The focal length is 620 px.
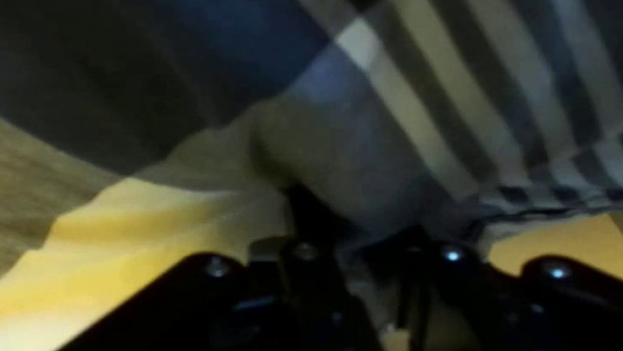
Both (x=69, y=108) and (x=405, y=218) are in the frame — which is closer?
(x=69, y=108)

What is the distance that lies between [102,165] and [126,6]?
3.8cm

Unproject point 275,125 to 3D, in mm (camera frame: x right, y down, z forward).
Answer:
(-8, -10, 126)

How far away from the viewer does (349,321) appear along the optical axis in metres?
0.100

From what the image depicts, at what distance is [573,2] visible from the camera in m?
0.112

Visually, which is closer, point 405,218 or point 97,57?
point 97,57

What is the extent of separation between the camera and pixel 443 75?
12.1 centimetres

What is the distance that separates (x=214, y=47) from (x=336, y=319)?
0.053 meters

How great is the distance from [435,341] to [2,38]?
0.335 feet

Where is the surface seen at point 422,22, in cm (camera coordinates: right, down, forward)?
(1.9, -2.7, 11.5)

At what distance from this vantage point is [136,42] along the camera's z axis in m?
0.114

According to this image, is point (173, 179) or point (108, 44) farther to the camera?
point (173, 179)

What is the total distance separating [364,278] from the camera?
0.148m

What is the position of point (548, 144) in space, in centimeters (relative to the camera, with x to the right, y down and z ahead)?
(4.7, -0.6, 13.3)

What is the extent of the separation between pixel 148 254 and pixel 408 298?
0.063 metres

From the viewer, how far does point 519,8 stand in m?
0.113

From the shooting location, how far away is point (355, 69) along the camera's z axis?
117mm

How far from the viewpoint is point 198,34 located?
0.368 ft

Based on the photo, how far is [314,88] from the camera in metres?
0.119

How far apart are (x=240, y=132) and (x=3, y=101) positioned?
0.047 metres

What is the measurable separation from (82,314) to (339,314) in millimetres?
85
